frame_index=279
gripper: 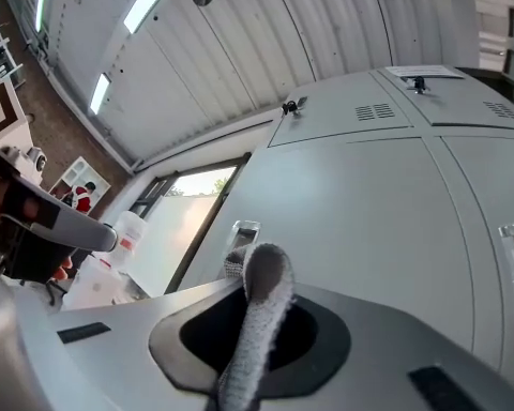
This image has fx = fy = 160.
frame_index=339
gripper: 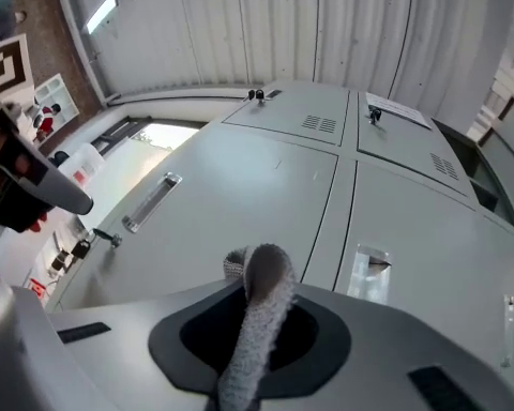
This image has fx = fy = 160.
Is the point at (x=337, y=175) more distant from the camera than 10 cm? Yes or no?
Yes.
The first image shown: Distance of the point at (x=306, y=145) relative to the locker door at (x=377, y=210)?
Around 16.2 cm.
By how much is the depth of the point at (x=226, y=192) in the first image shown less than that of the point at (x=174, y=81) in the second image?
39.4 cm.
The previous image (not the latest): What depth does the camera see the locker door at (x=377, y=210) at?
Around 13.6 cm.
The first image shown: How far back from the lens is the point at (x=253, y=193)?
Around 23.7 cm.
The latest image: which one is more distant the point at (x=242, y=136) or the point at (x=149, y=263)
The point at (x=242, y=136).
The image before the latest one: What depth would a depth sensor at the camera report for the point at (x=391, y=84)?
Around 27.2 cm.
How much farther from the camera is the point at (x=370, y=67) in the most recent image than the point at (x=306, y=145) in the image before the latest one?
73.0 cm.
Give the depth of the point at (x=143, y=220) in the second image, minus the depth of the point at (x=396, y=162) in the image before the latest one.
4.3 cm.
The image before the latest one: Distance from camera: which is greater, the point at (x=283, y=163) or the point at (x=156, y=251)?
The point at (x=156, y=251).
